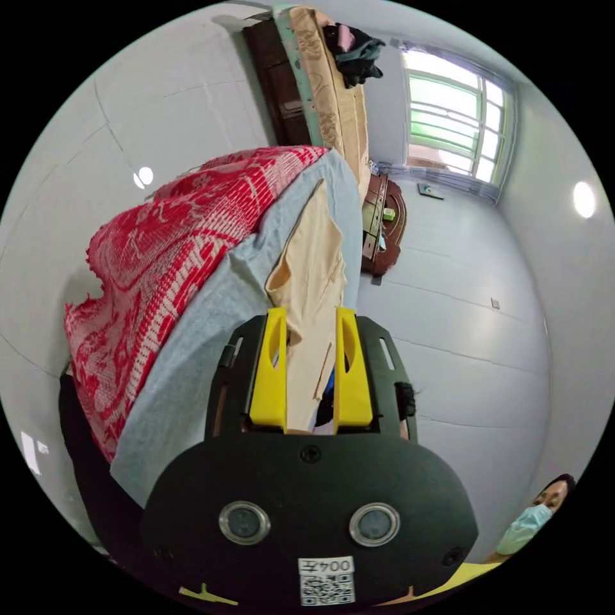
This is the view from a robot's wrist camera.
1. Camera distance of the spot at column 456, row 375?
Options: 9.0ft | 4.6ft
4.6ft
2. Work out how far the spot at column 430, row 262 is from the camera's viewpoint.
Options: 3.9ft | 6.7ft | 2.3ft | 11.5ft
6.7ft
3. Estimate the camera's range to the spot at column 384, row 238.
Options: 3.5ft | 1.7ft | 15.3ft | 7.4ft
7.4ft
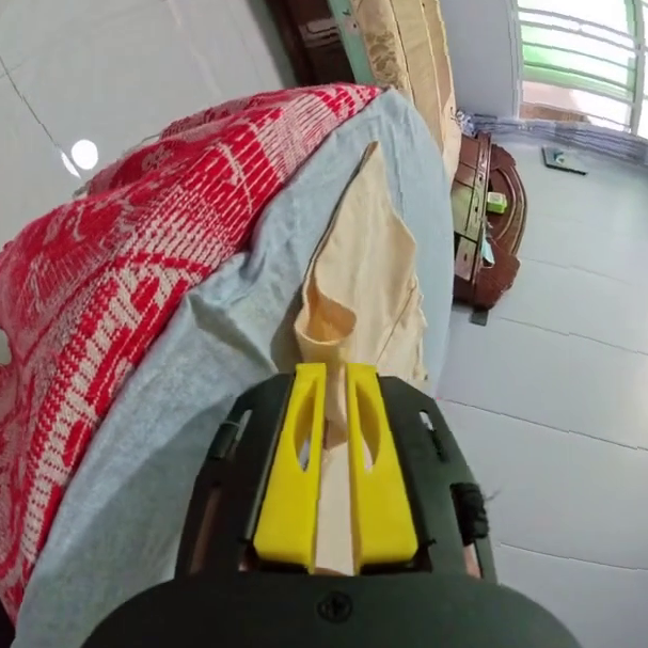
4. Camera distance of the spot at column 536, row 190?
Options: 12.7ft | 8.2ft
8.2ft
5. Work out how far the spot at column 402, row 109 is from the camera's viewpoint.
Options: 1.0ft | 0.7ft | 1.5ft | 2.3ft
1.5ft
6. Estimate the camera's range to the spot at column 562, row 267.
Options: 6.4ft | 13.9ft
6.4ft
